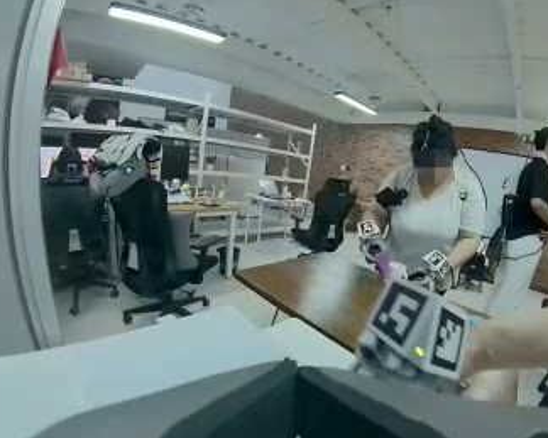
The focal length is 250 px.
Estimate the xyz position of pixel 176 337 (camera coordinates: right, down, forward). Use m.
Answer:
(-0.099, 0.118, 0.235)

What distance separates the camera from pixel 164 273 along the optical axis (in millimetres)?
1631

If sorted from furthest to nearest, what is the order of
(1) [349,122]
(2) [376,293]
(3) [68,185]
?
(1) [349,122] → (3) [68,185] → (2) [376,293]

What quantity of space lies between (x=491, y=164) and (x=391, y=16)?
6.861 feet

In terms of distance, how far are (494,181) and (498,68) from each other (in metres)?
1.890

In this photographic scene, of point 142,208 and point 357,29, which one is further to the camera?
point 357,29

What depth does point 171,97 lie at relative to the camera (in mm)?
3248

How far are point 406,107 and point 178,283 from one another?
576.2 centimetres

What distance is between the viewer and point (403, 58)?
10.976ft

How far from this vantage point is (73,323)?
1.814 metres

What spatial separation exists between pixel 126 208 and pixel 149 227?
19.8cm

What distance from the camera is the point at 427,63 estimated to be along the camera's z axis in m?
3.254

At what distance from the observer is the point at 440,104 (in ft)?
15.129

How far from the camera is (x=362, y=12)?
2485 mm

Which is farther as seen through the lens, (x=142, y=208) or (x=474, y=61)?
(x=474, y=61)

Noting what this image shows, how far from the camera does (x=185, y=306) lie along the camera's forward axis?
6.912 ft

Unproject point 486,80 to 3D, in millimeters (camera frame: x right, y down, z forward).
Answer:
(3317, -2293, 3050)

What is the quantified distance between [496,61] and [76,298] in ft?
18.536

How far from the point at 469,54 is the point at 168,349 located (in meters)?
4.315

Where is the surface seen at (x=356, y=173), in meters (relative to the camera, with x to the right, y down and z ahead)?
(1.924, -1.099, 5.810)

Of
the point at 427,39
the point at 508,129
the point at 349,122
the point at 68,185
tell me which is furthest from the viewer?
the point at 349,122

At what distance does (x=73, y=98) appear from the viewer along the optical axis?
118.83 inches

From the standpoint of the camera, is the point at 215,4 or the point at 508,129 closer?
the point at 215,4
